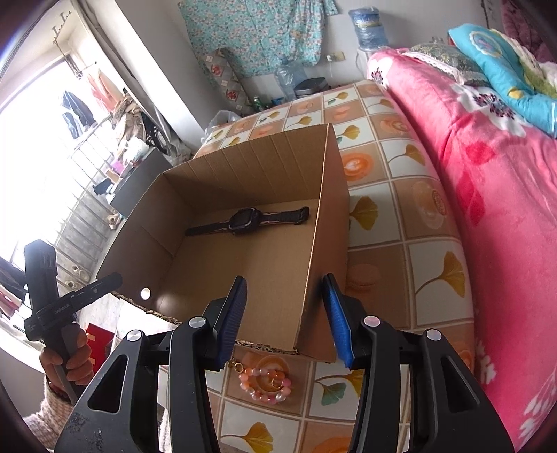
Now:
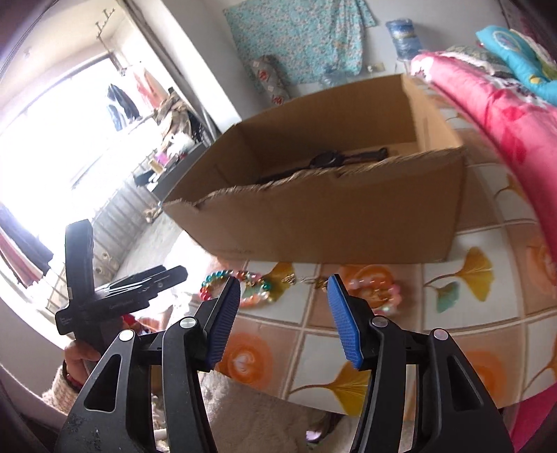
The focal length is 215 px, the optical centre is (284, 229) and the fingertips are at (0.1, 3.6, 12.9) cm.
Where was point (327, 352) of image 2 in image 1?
[240, 416]
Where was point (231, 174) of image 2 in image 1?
[160, 231]
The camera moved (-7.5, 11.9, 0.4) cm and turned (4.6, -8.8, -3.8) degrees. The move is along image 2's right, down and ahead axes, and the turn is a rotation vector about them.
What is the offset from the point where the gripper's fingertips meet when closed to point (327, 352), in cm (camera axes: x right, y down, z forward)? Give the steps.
In image 1: (240, 416)
Lens distortion: too large to triangulate
Depth ≈ 15.5 cm
Right of the camera ≈ 3.6 cm
Down from the camera ≈ 10.3 cm
Offset = (right, down, depth) - fingertips = (3.6, 10.3, 15.5) - (0.1, 3.6, 12.9) = (3.5, 6.7, 2.6) cm
Between the fingers? no
